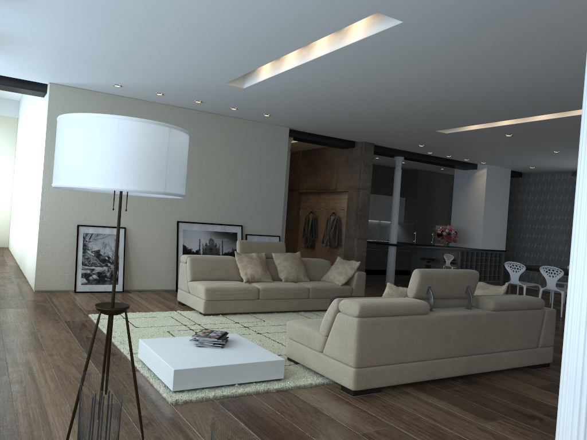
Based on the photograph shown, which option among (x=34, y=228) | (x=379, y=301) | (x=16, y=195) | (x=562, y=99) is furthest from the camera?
(x=16, y=195)

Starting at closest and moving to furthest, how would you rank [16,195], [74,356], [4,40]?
[74,356]
[4,40]
[16,195]

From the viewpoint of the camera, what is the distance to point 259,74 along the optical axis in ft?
21.1

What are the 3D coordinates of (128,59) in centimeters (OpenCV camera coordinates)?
(-191, -185, 586)

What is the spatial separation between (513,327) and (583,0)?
9.20ft

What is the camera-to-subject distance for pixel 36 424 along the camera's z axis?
9.55 ft

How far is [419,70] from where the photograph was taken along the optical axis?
5.47 m

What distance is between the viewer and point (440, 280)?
444 cm

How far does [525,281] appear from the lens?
1329cm

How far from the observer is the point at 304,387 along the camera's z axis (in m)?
3.92

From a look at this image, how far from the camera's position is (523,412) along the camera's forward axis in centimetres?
373

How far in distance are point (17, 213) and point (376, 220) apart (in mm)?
9130

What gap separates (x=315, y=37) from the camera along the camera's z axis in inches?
187

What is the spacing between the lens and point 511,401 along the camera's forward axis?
3.95 meters

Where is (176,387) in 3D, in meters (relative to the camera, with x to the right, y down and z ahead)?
(-0.81, 1.16, 3.53)

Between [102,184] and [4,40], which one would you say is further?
[4,40]

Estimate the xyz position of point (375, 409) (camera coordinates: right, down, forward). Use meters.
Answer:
(0.58, 1.33, 3.56)

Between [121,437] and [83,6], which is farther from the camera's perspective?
[83,6]

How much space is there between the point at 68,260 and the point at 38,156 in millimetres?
1855

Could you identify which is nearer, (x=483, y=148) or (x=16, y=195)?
(x=483, y=148)

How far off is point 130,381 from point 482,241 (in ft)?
34.2

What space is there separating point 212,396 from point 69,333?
225cm

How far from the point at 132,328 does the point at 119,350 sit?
2.67ft
